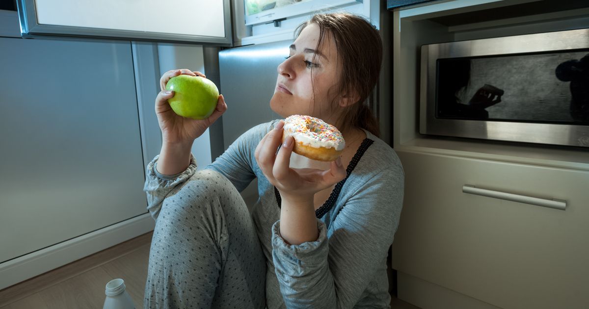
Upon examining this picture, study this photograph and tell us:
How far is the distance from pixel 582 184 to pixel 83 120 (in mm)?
1873

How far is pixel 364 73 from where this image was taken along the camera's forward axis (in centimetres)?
86

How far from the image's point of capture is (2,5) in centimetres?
127

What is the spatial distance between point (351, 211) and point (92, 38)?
89cm

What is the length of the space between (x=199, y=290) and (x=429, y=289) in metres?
0.82

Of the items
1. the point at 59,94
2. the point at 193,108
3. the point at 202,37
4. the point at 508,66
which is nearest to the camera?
the point at 193,108

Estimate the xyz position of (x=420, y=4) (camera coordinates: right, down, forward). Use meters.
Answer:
(0.36, -0.43, 0.99)

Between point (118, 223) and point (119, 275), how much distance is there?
1.25ft

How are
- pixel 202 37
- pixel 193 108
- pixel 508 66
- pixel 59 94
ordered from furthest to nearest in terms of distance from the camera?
pixel 59 94
pixel 202 37
pixel 508 66
pixel 193 108

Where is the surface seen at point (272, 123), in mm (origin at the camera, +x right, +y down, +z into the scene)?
(-67, -96, 1076)

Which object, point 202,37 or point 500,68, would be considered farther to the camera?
point 202,37

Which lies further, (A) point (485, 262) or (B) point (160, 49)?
(B) point (160, 49)

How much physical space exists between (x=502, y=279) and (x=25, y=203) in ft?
5.98

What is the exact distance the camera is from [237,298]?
0.79 m

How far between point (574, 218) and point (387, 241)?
0.51m

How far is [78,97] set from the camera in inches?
63.2

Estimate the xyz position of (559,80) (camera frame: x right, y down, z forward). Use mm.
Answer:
(702, -196, 927)

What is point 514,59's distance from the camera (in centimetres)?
99

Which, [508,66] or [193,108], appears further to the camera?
[508,66]

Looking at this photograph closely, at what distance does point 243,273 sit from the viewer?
0.79 m

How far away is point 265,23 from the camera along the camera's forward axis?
1.46 metres

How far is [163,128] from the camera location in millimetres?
849

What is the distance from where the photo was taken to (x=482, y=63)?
1.05 meters
